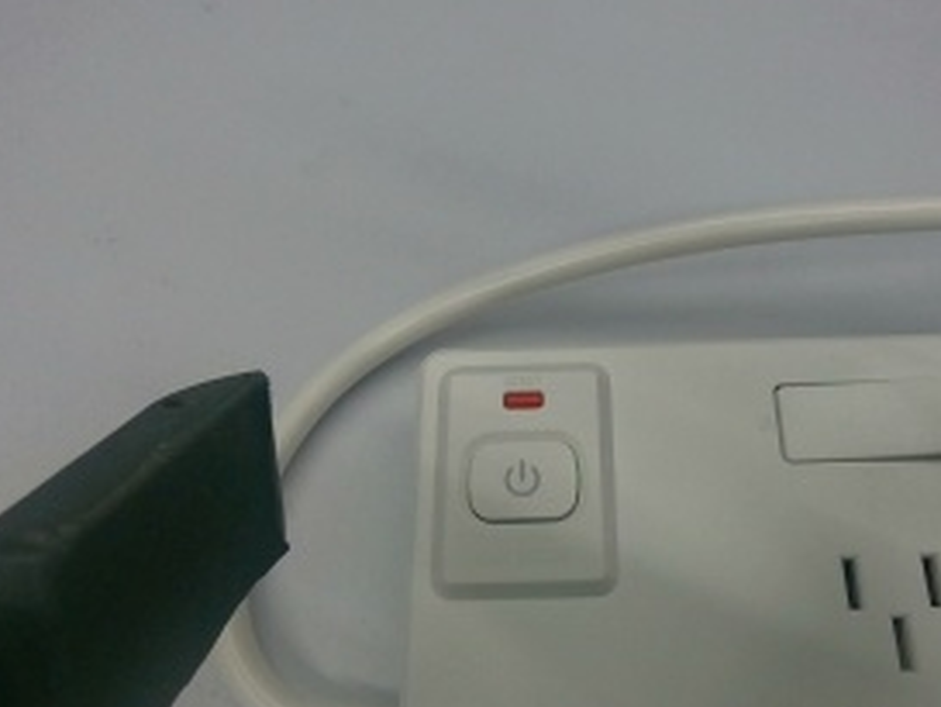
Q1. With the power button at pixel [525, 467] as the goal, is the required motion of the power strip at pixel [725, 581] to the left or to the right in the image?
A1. left

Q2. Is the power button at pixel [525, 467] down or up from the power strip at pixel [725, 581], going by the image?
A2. up

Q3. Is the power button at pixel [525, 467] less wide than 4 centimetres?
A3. Yes

